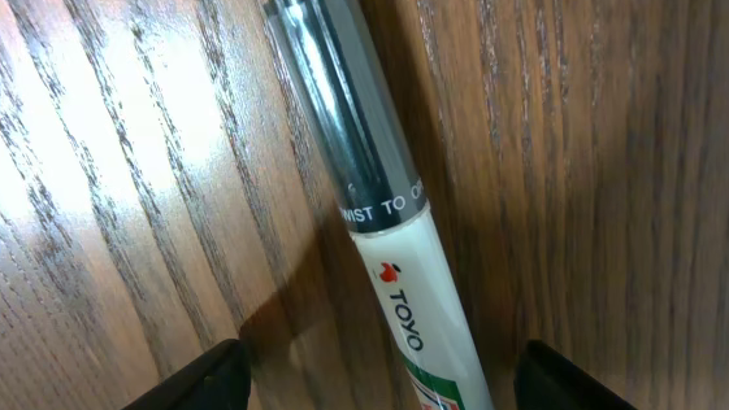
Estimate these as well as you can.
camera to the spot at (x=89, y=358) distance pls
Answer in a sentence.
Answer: The spot at (x=89, y=358) is at a depth of 10.2 cm.
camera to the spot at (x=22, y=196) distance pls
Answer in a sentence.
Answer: The spot at (x=22, y=196) is at a depth of 8.8 cm.
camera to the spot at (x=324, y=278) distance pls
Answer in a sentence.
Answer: The spot at (x=324, y=278) is at a depth of 9.2 cm.
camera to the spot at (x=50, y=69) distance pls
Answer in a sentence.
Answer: The spot at (x=50, y=69) is at a depth of 7.9 cm.
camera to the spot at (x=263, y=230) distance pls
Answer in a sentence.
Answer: The spot at (x=263, y=230) is at a depth of 8.8 cm.
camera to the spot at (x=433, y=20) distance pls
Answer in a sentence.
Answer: The spot at (x=433, y=20) is at a depth of 7.3 cm.
